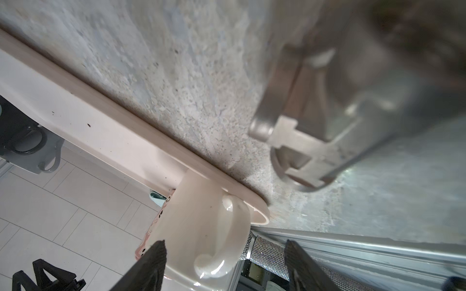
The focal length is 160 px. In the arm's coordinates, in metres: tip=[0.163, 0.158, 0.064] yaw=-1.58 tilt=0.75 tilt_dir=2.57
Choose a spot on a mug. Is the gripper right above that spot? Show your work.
Mug: pixel (201, 222)
Spot straight below the gripper: (256, 168)
Error right in the picture ~ -0.023 m
Error up in the picture ~ -0.029 m
Picture right, in the arm's axes = (cos(yaw), sin(yaw)) = (cos(-1.58), sin(-1.58)) = (-0.009, -1.000)
Picture up, in the arm's axes = (-sin(yaw), cos(yaw)) = (1.000, -0.009)
Move = error right * picture right + error up * picture up = -0.023 * (-0.009, -1.000) + (-0.029) * (1.000, -0.009) = (-0.029, 0.023) m
New position = tip + move = (0.163, 0.158) + (-0.029, 0.023) = (0.134, 0.181) m
Length of the move = sqrt((-0.029)**2 + 0.023**2) = 0.037 m
Lined up (within 0.02 m)? 0.037 >= 0.02, so no
